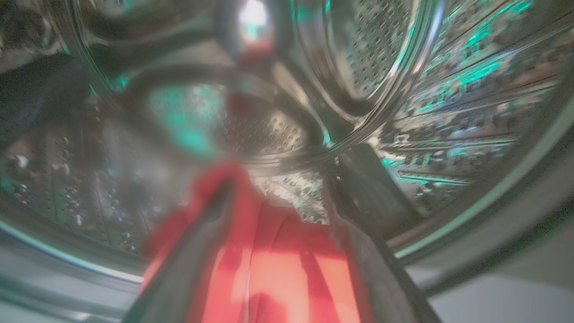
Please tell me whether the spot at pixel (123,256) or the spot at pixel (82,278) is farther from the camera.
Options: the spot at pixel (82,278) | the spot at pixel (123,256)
the spot at pixel (123,256)
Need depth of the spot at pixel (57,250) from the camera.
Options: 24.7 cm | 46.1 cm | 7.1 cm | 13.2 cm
13.2 cm
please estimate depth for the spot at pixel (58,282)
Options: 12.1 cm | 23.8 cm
12.1 cm
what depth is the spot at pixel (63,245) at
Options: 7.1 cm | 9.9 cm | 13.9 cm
13.9 cm
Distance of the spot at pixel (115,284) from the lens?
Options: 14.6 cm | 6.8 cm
14.6 cm
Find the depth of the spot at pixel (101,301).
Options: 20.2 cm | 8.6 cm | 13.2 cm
13.2 cm
